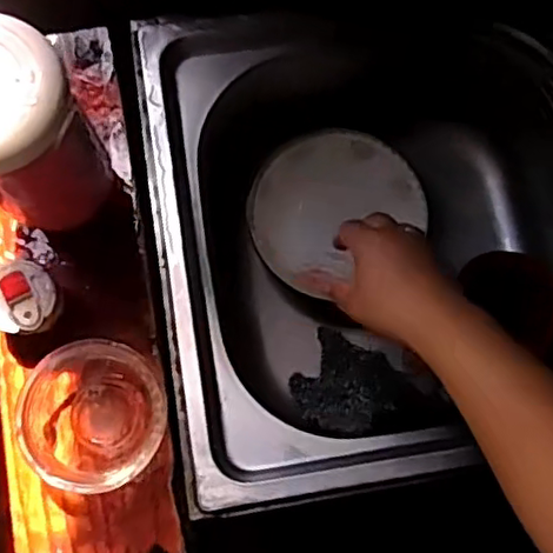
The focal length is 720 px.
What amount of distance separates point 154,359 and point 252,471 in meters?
0.104

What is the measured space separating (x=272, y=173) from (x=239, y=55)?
121 millimetres

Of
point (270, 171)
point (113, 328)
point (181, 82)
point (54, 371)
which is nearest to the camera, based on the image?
point (54, 371)

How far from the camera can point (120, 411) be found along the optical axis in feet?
1.613

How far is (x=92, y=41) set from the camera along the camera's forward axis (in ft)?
1.827

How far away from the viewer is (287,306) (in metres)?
0.697

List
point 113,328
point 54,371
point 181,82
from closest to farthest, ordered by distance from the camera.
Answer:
1. point 54,371
2. point 113,328
3. point 181,82

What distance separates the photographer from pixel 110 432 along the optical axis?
19.24 inches

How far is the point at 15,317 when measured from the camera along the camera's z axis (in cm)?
46.9

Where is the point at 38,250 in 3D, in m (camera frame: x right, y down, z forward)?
(-0.175, -0.020, 0.530)

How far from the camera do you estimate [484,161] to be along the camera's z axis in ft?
2.355

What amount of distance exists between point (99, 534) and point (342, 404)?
227 millimetres

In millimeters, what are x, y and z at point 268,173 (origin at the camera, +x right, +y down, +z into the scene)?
(-7, -98, 679)

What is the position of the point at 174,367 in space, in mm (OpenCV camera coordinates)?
(-72, 65, 512)

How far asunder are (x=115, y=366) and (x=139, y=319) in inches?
1.45

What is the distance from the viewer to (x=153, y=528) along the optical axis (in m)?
0.489

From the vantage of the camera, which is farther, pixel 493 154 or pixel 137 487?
pixel 493 154

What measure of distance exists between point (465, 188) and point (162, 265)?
13.70 inches

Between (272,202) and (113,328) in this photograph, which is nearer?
(113,328)

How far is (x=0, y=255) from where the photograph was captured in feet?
1.696

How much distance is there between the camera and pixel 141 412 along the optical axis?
1.609ft

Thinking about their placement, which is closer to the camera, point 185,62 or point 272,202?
point 185,62

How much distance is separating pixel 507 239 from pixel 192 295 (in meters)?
0.338
